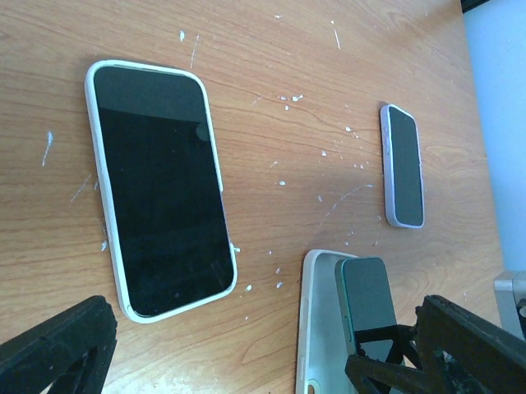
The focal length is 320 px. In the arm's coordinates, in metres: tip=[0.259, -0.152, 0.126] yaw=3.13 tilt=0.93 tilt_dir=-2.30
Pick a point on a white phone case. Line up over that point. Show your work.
White phone case: pixel (104, 185)
Where the gripper would land: (136, 293)
Offset right in the image ≈ -0.022 m
Offset up in the image ≈ 0.057 m
Image right, in the arm's axes = (cos(yaw), sin(yaw)) = (cos(3.13), sin(3.13)) = (-1.000, 0.012)
Image up, in the arm's axes = (-sin(yaw), cos(yaw)) = (-0.012, -1.000)
Move = offset right * image right + offset up * image up = -0.022 * (-1.000, 0.012) + 0.057 * (-0.012, -1.000) = (0.021, -0.057) m
Target = tip + move = (0.259, -0.152) + (0.021, -0.057) = (0.280, -0.209) m
Length of the move = sqrt(0.021^2 + (-0.057)^2) = 0.061 m
Lined up already (within 0.02 m)? 0.061 >= 0.02, so no
